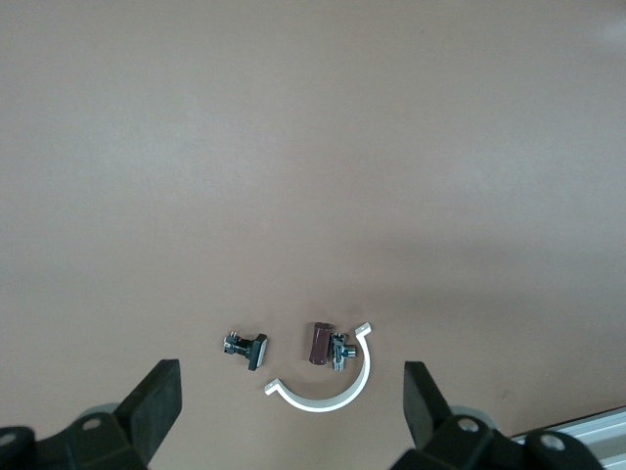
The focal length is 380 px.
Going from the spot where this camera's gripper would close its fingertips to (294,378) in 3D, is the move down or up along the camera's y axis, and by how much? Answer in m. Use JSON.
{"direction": "down", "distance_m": 0.166}

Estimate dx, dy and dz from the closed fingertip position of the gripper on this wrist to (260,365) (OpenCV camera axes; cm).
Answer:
(-8.0, 14.4, 45.3)

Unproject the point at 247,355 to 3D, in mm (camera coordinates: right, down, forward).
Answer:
(-106, 182, 590)

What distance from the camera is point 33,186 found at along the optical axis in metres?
0.570

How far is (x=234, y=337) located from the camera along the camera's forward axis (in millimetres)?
601

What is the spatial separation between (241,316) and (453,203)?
1.252ft

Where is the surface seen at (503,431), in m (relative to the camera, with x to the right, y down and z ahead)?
(0.323, 0.331, 0.648)

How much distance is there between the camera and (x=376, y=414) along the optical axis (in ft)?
2.080

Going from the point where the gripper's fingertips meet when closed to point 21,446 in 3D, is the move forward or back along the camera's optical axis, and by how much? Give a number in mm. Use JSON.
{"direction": "back", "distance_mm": 67}

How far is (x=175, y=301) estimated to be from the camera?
1.966 ft

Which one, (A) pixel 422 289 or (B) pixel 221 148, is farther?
(A) pixel 422 289

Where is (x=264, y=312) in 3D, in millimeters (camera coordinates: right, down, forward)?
(-82, 118, 607)

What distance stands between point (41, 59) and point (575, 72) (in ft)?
2.626

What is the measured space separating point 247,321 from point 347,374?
186 millimetres

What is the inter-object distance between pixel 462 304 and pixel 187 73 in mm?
557

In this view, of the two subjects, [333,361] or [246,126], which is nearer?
[246,126]

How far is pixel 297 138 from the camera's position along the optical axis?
0.576m

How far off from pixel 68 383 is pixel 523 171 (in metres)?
0.804

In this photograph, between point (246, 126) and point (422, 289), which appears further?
point (422, 289)

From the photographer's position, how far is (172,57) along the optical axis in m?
0.555

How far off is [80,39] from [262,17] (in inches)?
10.51

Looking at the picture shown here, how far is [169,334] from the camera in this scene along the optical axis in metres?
0.605

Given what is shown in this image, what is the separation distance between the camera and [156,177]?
1.887ft

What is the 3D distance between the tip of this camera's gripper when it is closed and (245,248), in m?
0.443

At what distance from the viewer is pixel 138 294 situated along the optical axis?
596 millimetres
